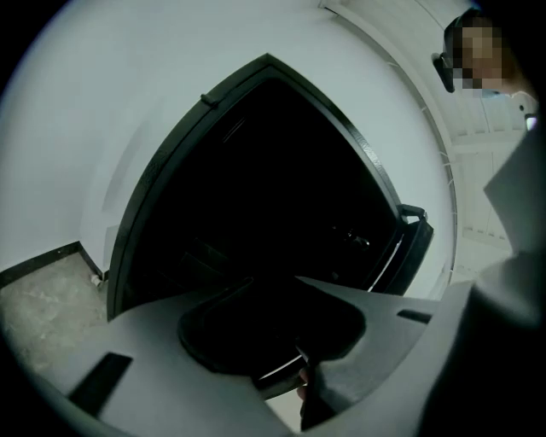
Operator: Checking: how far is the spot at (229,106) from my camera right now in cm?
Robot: 11.0
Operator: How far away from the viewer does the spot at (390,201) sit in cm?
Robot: 17.1
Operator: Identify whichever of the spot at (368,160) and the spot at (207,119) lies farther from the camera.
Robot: spot at (368,160)
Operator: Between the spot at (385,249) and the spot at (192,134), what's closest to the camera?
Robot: spot at (192,134)
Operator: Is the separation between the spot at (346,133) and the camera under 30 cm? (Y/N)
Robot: Y.
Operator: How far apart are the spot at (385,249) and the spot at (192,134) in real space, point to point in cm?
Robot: 33.2
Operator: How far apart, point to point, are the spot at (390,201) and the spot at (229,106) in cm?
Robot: 26.7
